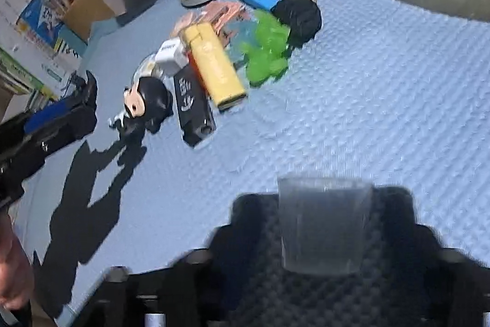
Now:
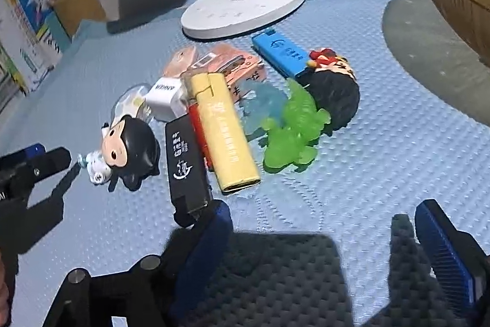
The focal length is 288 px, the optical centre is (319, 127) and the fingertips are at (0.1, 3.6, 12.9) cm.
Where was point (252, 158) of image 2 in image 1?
[239, 79]
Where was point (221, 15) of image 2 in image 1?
out of view
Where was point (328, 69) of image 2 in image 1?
out of view
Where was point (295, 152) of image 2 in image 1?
[267, 63]
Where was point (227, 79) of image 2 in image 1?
[215, 26]
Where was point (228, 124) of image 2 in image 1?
[216, 57]
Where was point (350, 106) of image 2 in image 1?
[312, 19]
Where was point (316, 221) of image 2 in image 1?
[290, 115]
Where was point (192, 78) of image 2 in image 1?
[185, 31]
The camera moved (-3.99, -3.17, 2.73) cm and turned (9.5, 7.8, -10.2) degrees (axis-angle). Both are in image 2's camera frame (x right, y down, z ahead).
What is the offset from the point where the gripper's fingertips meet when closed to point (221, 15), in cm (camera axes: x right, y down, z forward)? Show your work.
In image 1: out of view, so can't triangulate
Depth ≈ 28.0 cm
Right of the camera ≈ -10.6 cm
Down from the camera ≈ -12.1 cm
Offset = (right, down, depth) - fingertips = (-10.6, -12.1, 28.0) - (0.1, 3.6, 12.9) = (-10.7, -15.7, 15.1) cm
Is that point where the fingertips would close? no
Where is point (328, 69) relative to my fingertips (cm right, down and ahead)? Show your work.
In image 1: out of view, so can't triangulate
Depth ≈ 17.4 cm
Right of the camera = (x - centre x) * depth / focal length = (328 - 319) * 17.4 / 288 = 0.5 cm
Down from the camera = (y - centre y) * depth / focal length = (69 - 127) * 17.4 / 288 = -3.5 cm
Offset = (right, down, depth) - fingertips = (0.5, -3.5, 17.4) - (0.1, 3.6, 12.9) = (0.4, -7.1, 4.5) cm
Is that point where the fingertips would close? no
